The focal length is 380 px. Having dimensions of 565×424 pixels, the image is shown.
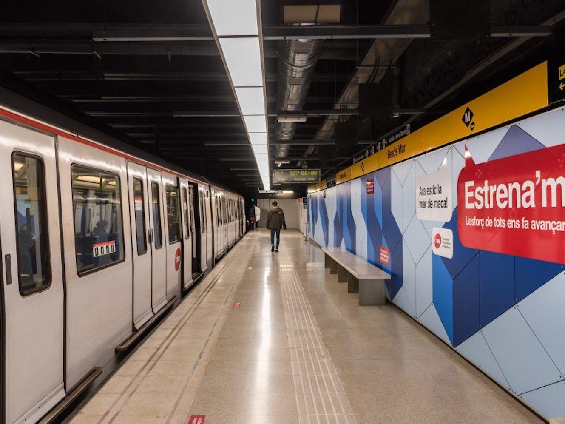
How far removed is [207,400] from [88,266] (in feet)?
4.52

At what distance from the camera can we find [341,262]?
660 cm

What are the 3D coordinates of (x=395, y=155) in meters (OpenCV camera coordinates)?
(1.60, -0.79, 5.30)

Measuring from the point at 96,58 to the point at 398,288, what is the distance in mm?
5442

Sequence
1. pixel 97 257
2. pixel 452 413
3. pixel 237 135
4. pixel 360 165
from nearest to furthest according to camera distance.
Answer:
pixel 452 413, pixel 97 257, pixel 360 165, pixel 237 135

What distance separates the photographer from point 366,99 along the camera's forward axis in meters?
4.16

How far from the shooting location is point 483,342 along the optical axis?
10.2 feet

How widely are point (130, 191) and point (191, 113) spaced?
90.6 inches

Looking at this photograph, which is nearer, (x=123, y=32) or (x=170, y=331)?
(x=123, y=32)

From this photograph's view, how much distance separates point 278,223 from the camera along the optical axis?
12.3 metres

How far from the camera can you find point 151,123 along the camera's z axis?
7.89 meters

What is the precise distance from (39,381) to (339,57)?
456cm

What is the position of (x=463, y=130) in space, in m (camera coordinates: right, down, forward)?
(1.65, -0.74, 3.42)

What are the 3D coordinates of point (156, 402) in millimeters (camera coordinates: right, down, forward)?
(-889, 1342, 2677)

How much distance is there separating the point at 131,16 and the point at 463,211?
4310mm

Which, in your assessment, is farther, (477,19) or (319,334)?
(319,334)

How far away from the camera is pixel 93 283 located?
3.00 metres

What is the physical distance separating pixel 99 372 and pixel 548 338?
322 centimetres

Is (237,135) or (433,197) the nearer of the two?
(433,197)

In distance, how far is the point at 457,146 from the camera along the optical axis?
3557 millimetres

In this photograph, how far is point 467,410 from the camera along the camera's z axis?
8.58 ft

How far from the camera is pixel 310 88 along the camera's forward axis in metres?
6.92

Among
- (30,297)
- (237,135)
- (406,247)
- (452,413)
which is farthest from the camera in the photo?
(237,135)
